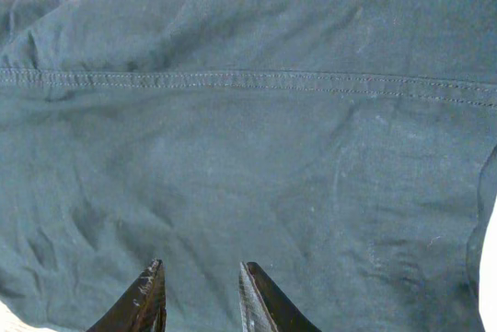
How far apart are the fingertips and the black garment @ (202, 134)? Answer in cm. No need to be exact. Approximately 11 cm
